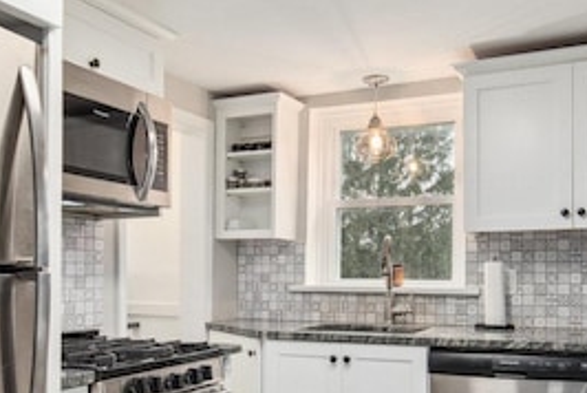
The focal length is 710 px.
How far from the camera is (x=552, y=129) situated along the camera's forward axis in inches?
126

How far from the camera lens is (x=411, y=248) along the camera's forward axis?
3901 mm

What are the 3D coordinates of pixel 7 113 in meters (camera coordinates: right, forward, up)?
(-0.63, 1.59, 0.18)

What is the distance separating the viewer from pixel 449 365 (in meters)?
2.90

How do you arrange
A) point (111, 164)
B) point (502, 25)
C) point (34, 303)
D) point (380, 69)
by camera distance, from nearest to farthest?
point (34, 303) < point (111, 164) < point (502, 25) < point (380, 69)

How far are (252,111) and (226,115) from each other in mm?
173

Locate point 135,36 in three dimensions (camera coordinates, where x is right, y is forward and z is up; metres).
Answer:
(-0.63, 2.93, 0.63)

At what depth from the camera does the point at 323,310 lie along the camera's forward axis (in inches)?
157

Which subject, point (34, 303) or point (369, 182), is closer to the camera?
point (34, 303)

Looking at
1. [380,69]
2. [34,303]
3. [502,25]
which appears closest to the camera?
[34,303]

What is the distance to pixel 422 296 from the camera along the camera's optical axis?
374cm

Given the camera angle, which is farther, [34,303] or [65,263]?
[65,263]

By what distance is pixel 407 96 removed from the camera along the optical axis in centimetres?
393

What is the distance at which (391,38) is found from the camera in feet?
10.5

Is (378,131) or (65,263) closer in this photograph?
(65,263)

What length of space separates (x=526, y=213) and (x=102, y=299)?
1924mm

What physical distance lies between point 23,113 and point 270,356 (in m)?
1.98

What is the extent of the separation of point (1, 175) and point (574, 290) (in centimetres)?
275

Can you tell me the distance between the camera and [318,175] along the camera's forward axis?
13.6 feet

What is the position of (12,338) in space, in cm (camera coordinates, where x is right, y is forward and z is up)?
(-62, 154, -31)

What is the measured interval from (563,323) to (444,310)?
59 centimetres

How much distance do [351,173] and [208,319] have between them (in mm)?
1168

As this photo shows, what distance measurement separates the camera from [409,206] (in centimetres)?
394
